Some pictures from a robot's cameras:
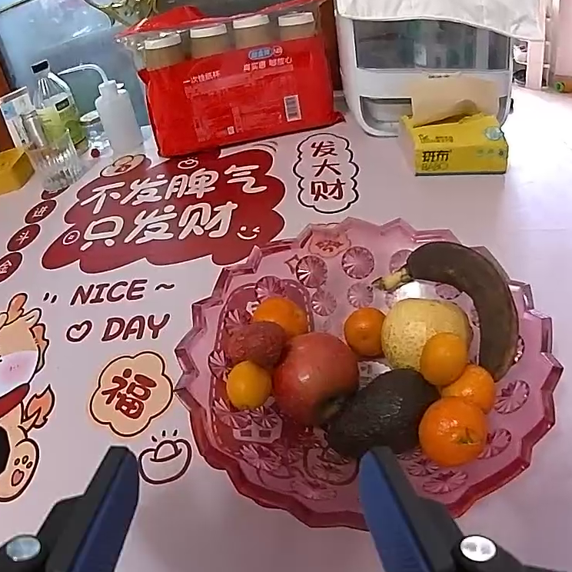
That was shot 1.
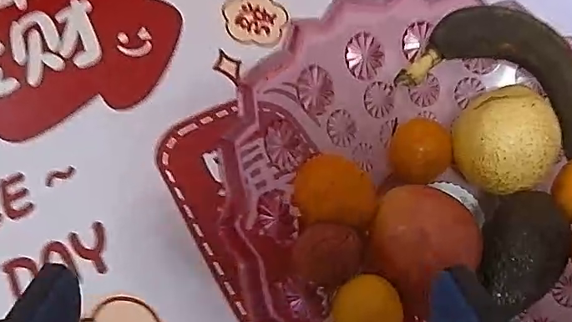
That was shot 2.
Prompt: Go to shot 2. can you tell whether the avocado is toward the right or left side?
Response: right

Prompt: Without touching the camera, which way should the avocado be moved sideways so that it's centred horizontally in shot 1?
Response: left

